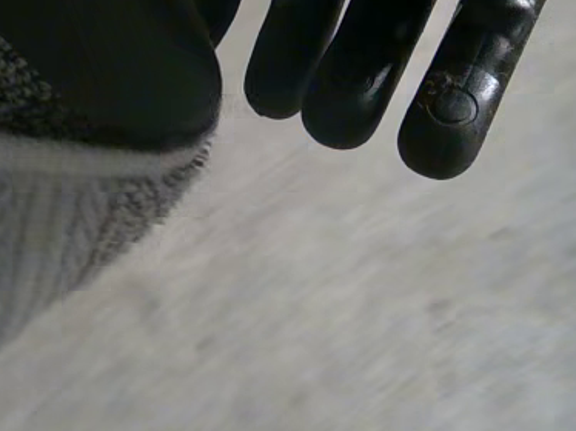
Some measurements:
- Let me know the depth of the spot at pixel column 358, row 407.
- 62 cm
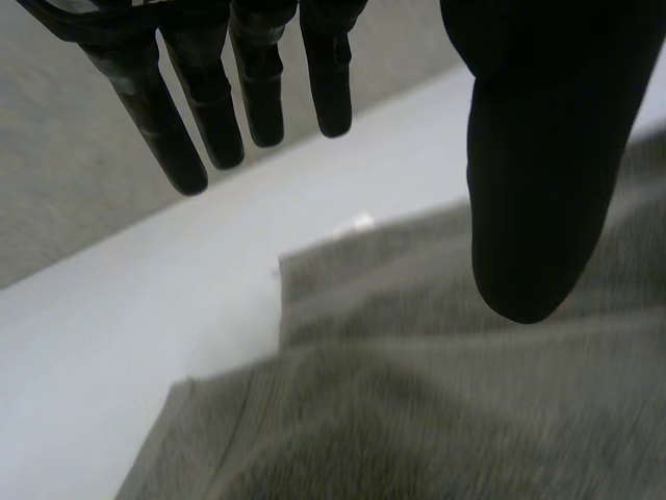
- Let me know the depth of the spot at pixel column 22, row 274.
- 57 cm
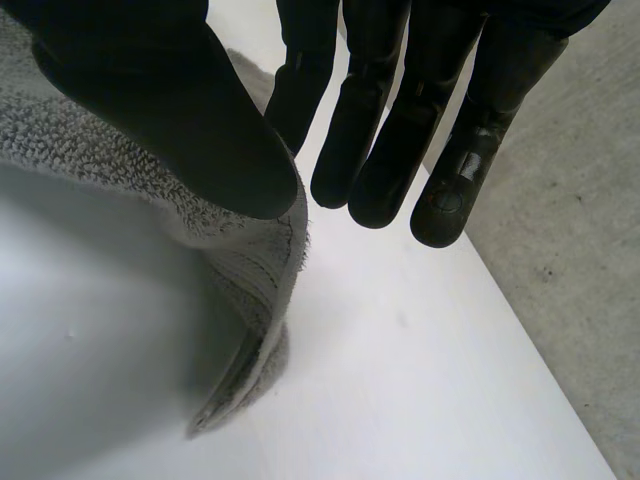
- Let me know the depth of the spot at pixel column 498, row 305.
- 60 cm
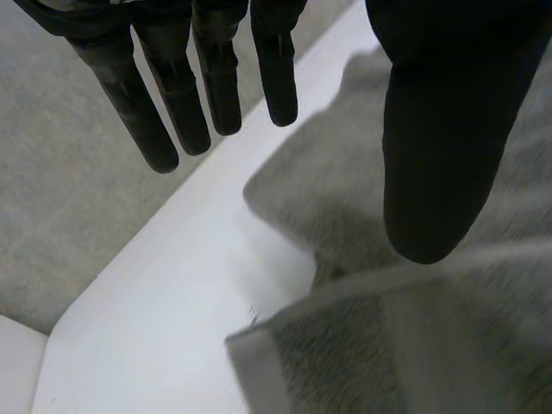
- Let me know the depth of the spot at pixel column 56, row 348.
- 51 cm
